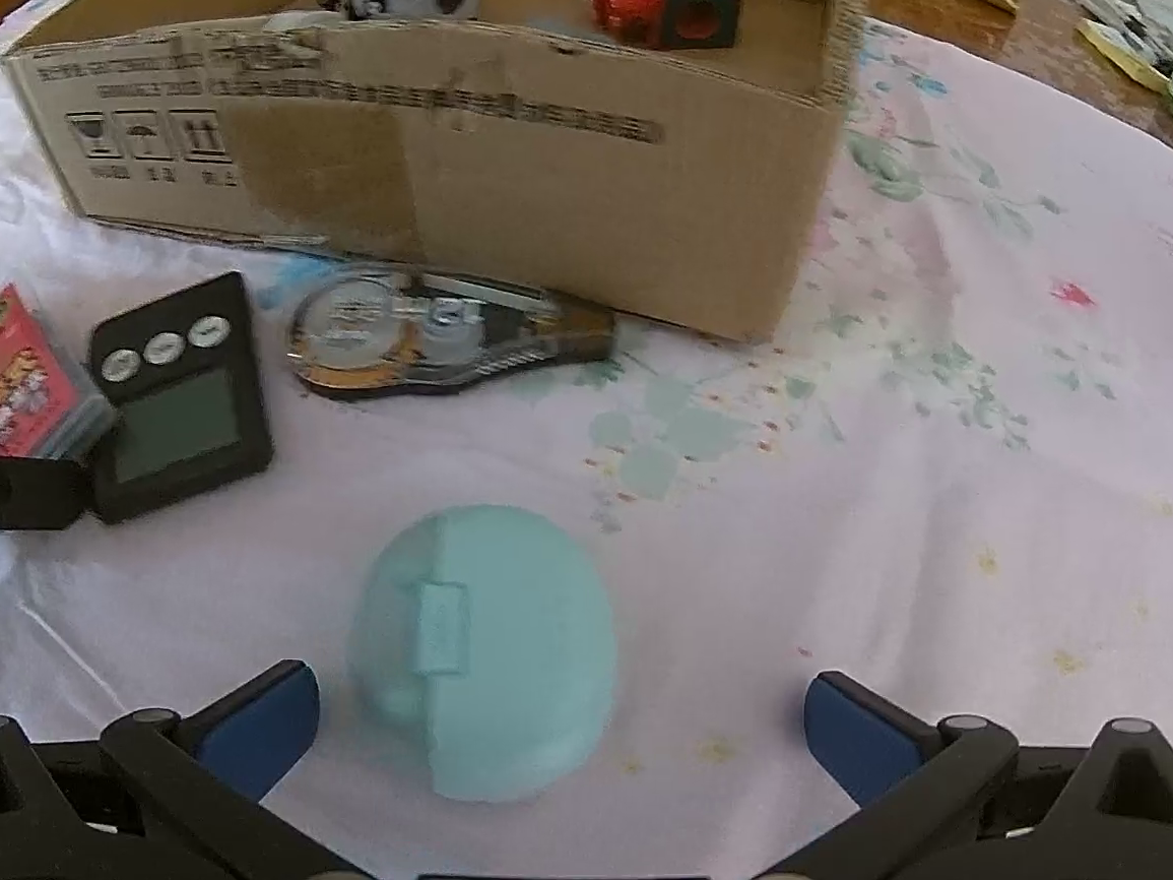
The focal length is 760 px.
Does the teal case measure wider than 0.08 meters across?

no

The teal case or the box: which one is farther away from the camera?

the box

What's the depth of the tape dispenser in this frame?

0.183 meters

